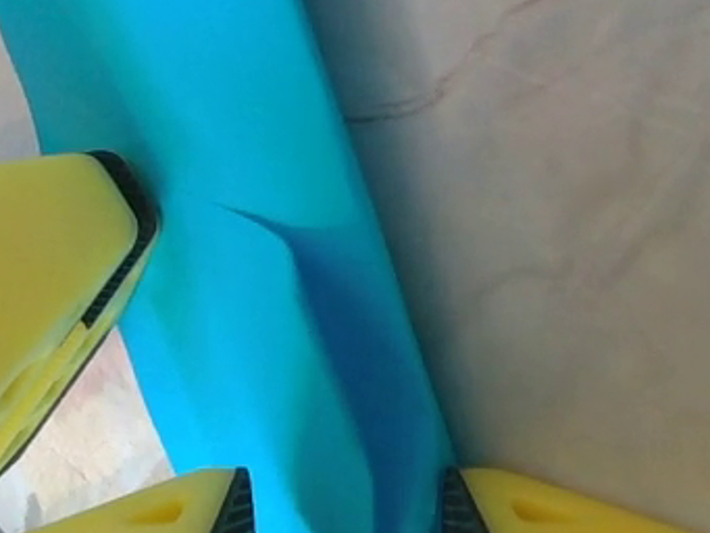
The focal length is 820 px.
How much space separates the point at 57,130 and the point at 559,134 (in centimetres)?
10.1

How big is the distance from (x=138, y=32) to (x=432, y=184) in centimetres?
4.6

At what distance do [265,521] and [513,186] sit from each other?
0.082 metres

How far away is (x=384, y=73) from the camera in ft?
0.258

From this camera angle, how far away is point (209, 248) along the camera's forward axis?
0.111 metres

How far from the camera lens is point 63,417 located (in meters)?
0.229

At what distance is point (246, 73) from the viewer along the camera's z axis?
0.087 metres

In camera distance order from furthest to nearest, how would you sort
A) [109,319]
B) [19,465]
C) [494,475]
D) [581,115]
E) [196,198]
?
[19,465], [109,319], [196,198], [494,475], [581,115]

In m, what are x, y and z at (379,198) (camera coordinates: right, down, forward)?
(0.003, -0.007, 0.088)

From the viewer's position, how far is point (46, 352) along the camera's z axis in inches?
4.10

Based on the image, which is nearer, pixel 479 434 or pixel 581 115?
pixel 581 115

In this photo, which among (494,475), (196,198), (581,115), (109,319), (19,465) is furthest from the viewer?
(19,465)

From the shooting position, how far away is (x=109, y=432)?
0.201 metres

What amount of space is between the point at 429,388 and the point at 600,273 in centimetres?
2.7

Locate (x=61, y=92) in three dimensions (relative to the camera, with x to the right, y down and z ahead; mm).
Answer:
(-49, -29, 132)

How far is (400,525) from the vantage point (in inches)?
3.96

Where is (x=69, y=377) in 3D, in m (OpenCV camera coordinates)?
(-0.048, 0.019, 0.138)

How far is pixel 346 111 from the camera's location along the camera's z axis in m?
0.085

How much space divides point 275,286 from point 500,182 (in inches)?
1.41

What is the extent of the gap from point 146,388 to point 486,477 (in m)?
0.084

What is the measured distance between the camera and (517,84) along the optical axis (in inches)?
2.67

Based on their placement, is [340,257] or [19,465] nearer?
[340,257]
